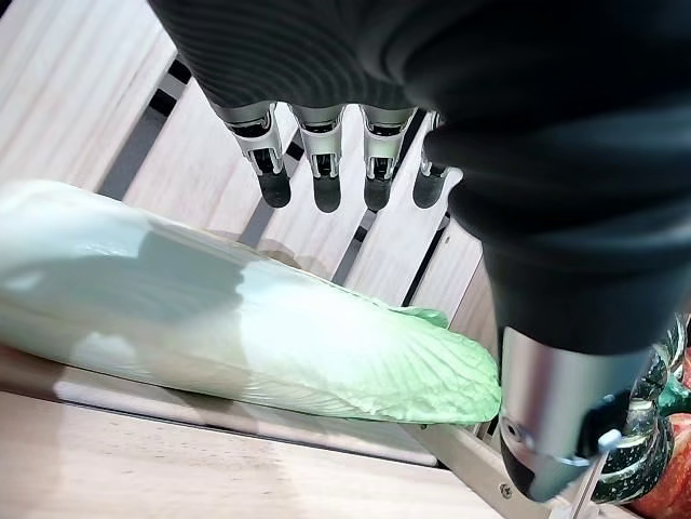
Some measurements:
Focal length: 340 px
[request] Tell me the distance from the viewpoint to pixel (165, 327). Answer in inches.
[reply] It's about 4.7 inches away.
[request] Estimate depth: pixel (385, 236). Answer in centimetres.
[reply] It's 26.8 centimetres away.
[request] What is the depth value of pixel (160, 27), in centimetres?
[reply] That's 18.1 centimetres.
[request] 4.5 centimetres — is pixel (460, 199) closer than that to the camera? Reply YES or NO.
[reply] NO
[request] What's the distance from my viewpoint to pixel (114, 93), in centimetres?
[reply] Looks like 17.6 centimetres.
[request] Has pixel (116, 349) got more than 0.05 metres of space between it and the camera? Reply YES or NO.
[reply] YES
